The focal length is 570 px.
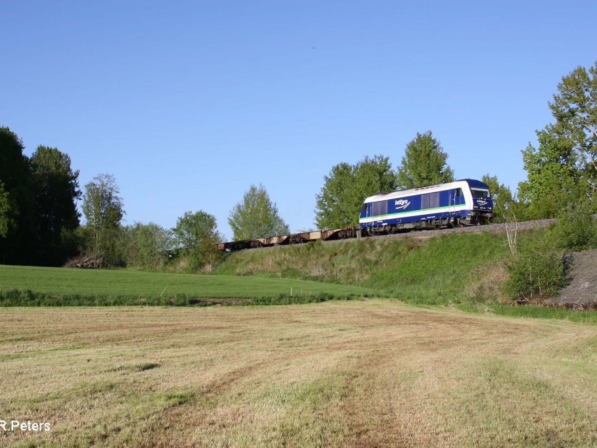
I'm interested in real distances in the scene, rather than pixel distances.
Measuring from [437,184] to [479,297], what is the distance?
16739 millimetres

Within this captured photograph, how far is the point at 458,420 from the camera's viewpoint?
811cm

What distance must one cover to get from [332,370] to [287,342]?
475cm

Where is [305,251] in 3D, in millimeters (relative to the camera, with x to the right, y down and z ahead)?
(712, 2758, 55908)

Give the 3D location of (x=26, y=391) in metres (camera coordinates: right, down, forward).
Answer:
(-4.39, 2.70, 9.13)

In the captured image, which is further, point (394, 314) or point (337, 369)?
point (394, 314)

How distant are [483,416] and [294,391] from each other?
304cm

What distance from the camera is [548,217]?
4609 cm

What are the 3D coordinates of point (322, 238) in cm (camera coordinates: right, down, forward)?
(247, 148, 5923)

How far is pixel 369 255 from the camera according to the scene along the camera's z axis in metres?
49.0

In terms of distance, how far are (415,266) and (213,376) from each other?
3346cm

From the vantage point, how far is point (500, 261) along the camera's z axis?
33.3 meters

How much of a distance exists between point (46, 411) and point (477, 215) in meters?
40.6

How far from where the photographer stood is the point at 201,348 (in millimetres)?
14625

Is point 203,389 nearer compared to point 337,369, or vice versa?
point 203,389

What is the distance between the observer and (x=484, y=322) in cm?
2308

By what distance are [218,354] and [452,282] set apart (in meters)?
24.4

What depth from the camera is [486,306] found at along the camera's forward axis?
29.2m

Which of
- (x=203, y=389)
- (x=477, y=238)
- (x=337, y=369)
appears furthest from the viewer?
(x=477, y=238)

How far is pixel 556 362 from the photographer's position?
1337 cm

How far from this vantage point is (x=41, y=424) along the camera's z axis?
7.49 m

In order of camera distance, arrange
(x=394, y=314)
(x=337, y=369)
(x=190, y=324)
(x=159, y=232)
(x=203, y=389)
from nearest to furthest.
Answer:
(x=203, y=389) → (x=337, y=369) → (x=190, y=324) → (x=394, y=314) → (x=159, y=232)

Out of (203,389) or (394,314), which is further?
(394,314)
